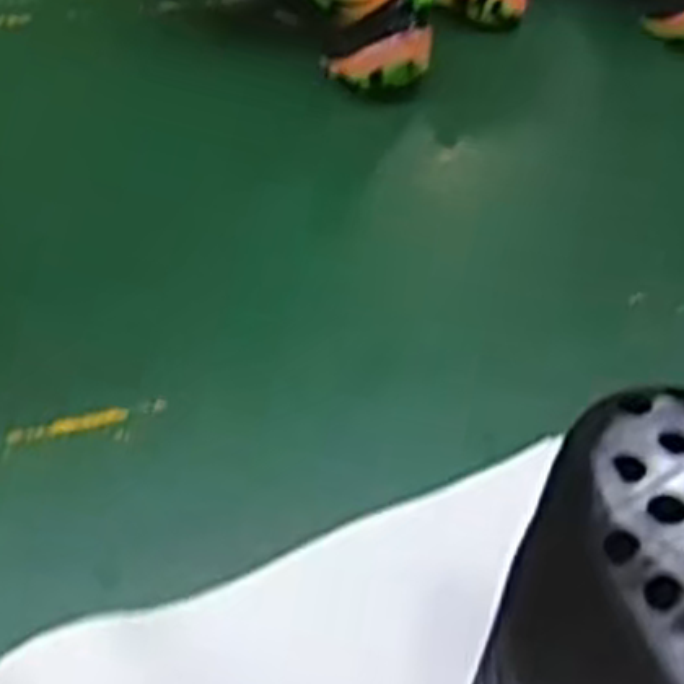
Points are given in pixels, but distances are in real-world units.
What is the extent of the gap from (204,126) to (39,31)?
16.2 cm

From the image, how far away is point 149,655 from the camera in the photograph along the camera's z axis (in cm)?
48.6

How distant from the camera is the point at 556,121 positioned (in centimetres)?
101.3

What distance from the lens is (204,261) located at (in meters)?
0.779

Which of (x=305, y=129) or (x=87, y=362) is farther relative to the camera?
(x=305, y=129)

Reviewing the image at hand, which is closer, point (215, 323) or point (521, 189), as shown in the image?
point (215, 323)

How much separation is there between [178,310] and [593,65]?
522mm

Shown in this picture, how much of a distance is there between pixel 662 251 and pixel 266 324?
31.0cm

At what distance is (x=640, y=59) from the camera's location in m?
1.106

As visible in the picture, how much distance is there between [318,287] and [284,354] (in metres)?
0.068

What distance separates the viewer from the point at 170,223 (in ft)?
2.630

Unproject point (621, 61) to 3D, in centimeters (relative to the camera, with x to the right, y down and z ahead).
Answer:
(24.6, -25.0, 109.9)

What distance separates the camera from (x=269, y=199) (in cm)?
84.4

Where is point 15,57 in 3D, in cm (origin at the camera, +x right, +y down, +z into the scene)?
(-24.6, -21.4, 88.6)

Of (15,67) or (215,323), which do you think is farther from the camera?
(15,67)

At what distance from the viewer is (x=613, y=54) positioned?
1102 mm

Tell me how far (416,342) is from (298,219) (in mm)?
139

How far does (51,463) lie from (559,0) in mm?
718

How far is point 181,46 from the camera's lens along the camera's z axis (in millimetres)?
958

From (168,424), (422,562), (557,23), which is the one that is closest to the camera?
(422,562)

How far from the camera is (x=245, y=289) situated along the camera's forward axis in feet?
2.509

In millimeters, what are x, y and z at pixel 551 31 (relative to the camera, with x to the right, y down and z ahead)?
(187, -279, 1102)

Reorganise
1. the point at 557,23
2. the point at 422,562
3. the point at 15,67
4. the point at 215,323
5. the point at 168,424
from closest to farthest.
1. the point at 422,562
2. the point at 168,424
3. the point at 215,323
4. the point at 15,67
5. the point at 557,23
